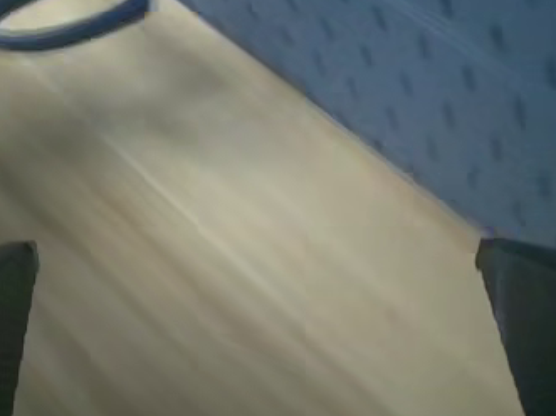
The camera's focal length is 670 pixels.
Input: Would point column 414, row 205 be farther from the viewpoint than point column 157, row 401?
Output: Yes
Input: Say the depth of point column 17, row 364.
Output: 9.1 cm
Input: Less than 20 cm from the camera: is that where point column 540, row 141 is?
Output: No
